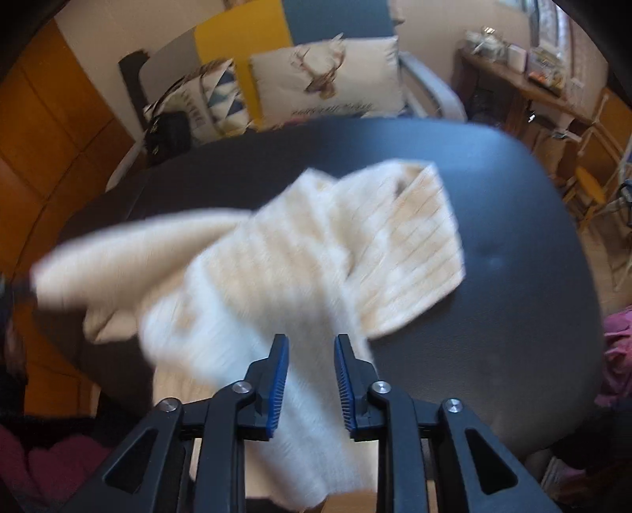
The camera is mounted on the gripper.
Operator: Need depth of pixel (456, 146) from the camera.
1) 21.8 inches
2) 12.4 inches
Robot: 2) 12.4 inches
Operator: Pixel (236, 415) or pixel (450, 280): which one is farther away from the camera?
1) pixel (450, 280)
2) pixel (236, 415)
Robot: 1) pixel (450, 280)
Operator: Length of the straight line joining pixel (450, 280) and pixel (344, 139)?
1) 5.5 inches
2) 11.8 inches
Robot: 2) 11.8 inches
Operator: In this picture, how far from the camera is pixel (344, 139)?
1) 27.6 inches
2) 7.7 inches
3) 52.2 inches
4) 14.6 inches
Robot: 4) 14.6 inches
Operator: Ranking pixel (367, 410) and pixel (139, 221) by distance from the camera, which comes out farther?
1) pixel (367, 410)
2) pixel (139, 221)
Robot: 2) pixel (139, 221)
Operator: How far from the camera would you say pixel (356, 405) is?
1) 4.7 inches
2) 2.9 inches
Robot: 2) 2.9 inches
